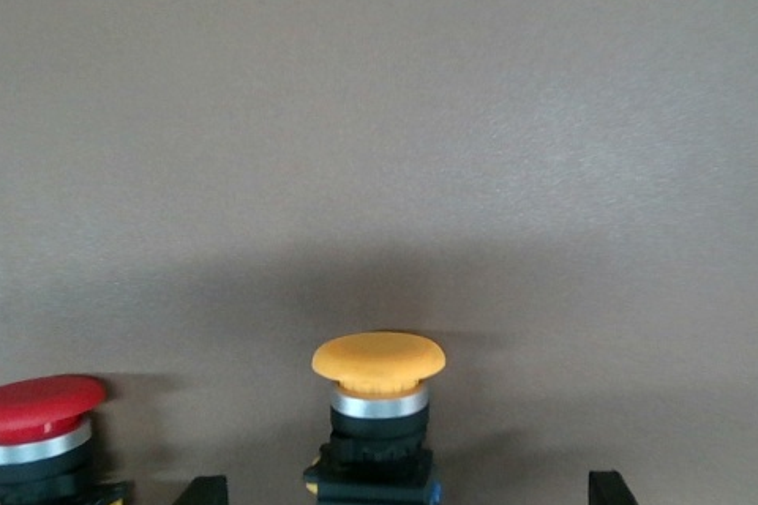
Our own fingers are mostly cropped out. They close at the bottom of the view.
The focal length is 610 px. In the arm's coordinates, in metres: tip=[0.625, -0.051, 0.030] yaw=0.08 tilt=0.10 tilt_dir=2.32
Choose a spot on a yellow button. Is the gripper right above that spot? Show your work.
Yellow button: at (378, 466)
Where the gripper would land: (417, 457)
Offset right in the picture ≈ -0.011 m
Offset up in the picture ≈ -0.002 m
Picture right, in the arm's axes = (cos(yaw), sin(yaw)) = (cos(0.08), sin(0.08)) = (0.997, 0.080)
Picture up, in the arm's axes = (-sin(yaw), cos(yaw)) = (-0.080, 0.997)
Move = offset right × picture right + offset up × picture up = -0.011 × (0.997, 0.080) + (-0.002) × (-0.080, 0.997) = (-0.011, -0.003) m
Goal = tip + move = (0.625, -0.051) + (-0.011, -0.003) = (0.614, -0.054) m
Length of the move = √((-0.011)² + (-0.003)²) = 0.011 m
Lined up (within 0.02 m)? 0.011 < 0.02, so yes
